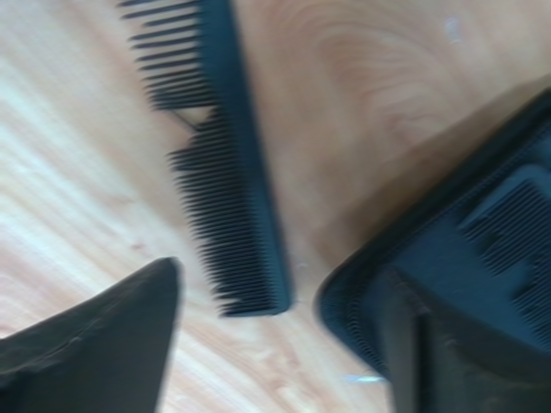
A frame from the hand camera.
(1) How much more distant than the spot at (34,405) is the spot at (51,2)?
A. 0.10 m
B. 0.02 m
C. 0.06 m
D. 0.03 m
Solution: C.
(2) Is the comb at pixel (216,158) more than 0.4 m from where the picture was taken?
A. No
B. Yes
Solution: A.
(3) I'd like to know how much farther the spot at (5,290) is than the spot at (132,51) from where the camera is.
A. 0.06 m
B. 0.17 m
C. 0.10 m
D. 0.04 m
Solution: D.
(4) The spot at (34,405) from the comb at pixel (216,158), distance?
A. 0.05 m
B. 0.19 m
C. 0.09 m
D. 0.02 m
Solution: C.
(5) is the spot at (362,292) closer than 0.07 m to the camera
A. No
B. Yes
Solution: A.
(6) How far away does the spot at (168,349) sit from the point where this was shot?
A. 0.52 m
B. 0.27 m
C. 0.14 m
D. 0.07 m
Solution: C.
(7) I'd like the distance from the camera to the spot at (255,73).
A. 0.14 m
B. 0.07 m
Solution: A.
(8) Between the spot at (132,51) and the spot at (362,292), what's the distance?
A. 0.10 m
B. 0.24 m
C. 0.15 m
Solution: A.
